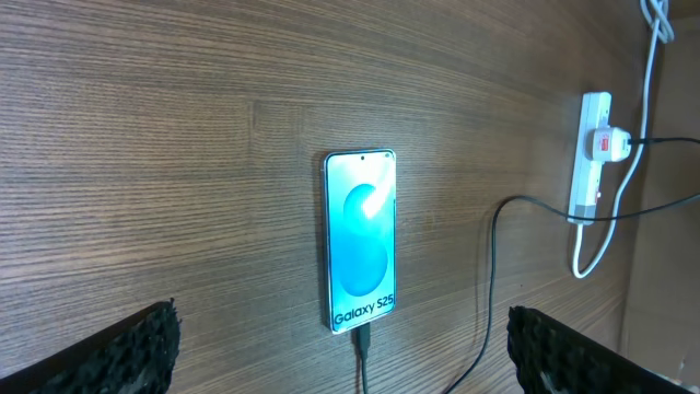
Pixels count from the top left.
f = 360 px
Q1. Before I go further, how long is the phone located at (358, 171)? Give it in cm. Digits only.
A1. 14.4

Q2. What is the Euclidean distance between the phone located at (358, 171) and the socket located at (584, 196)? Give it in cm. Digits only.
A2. 45.2

